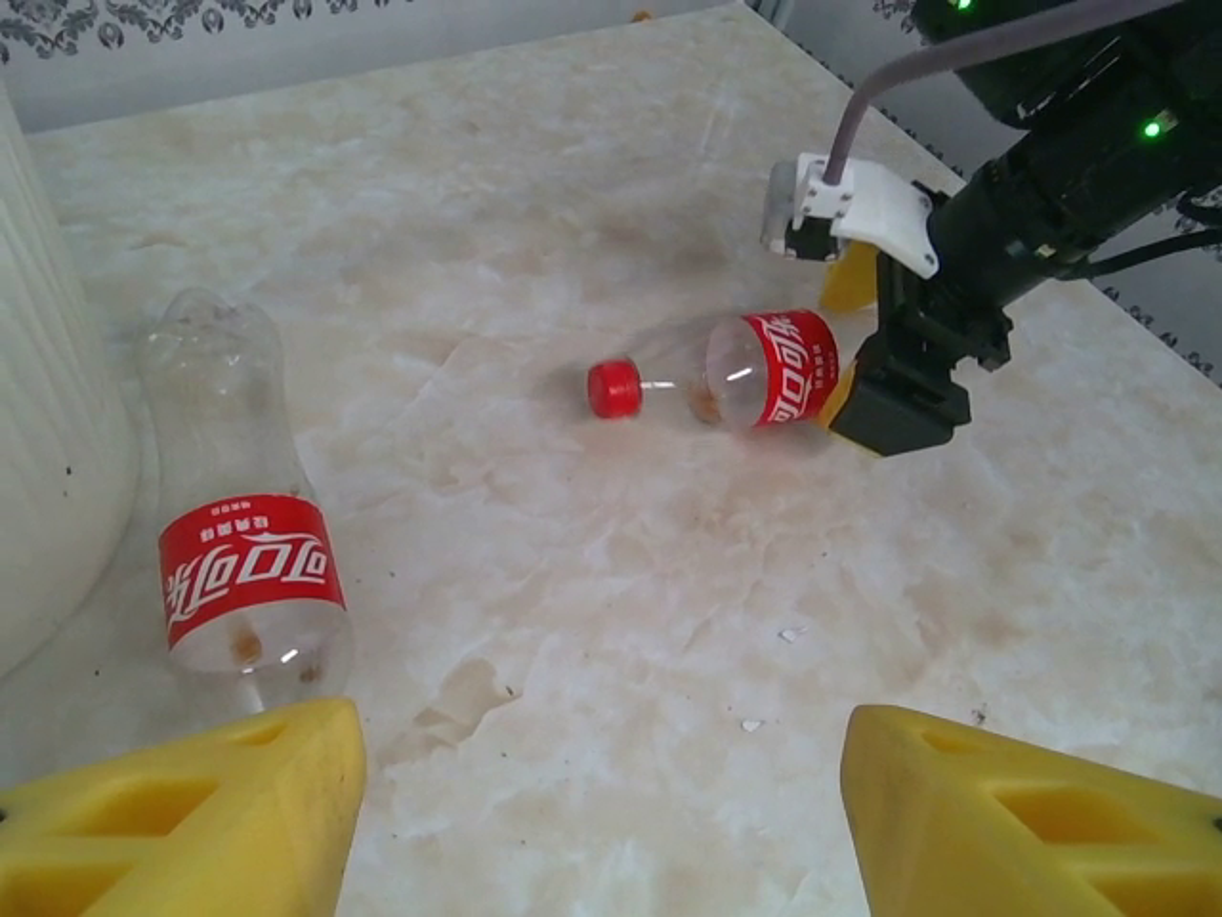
0.48in: is the red cap seen at (x=613, y=383) wider than that? (yes/no) Answer: yes
Which is the more faraway one, the red cap seen at (x=613, y=383) or the red Coca-Cola label seen at (x=239, y=553)? Answer: the red cap
